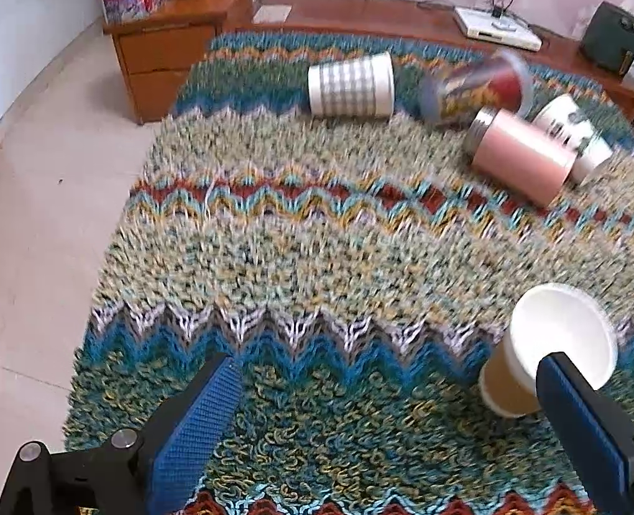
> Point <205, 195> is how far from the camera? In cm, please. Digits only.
34.0
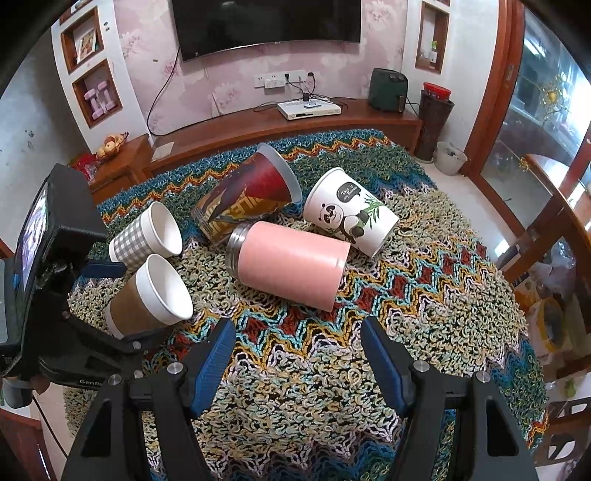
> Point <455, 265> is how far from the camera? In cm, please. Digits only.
23.6
